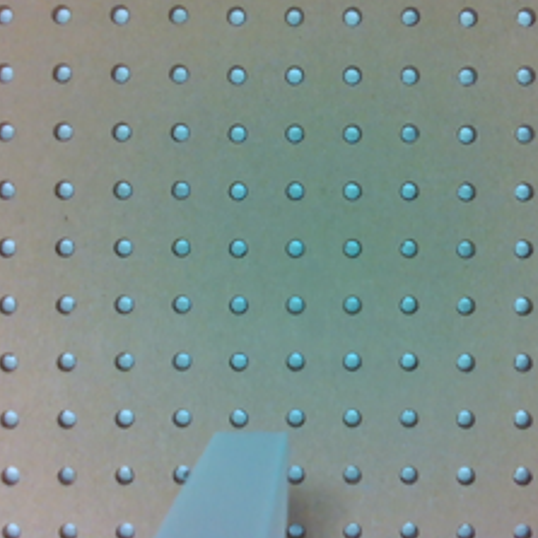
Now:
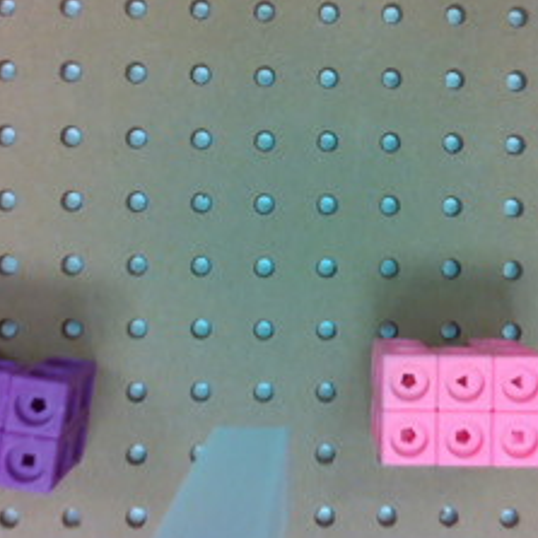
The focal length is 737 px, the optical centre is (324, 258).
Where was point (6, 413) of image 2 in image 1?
out of view
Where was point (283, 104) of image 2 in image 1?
[487, 338]
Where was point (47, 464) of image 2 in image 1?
out of view
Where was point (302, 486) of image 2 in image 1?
out of view
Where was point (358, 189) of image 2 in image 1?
out of view
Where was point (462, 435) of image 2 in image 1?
out of view
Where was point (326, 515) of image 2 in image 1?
out of view
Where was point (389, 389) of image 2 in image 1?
out of view
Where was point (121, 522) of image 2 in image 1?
out of view
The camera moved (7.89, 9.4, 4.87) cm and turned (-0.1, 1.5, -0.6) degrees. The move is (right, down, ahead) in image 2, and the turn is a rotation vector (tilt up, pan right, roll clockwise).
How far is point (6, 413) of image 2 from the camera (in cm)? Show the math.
Same point in image 1: out of view, so can't triangulate
Estimated depth ≈ 24.7 cm
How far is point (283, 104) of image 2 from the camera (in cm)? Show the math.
Same point in image 1: (487, 338)
Lens distortion: small
With the camera's turn undone = (487, 338) rotated by (0.1, -1.5, 0.6) degrees = (466, 338)
Parallax in y = 338 - 104 = 234 px
Pixels from centre = 338 - 258 = 80 px
Depth = (focal length * move down - pixels from centre * move ahead) / parallax = (737 * 9.4 - 80 * 4.87) / 234 = (6927.8 - 389.6) / 234 = 6538.2 / 234 = 27.9 cm
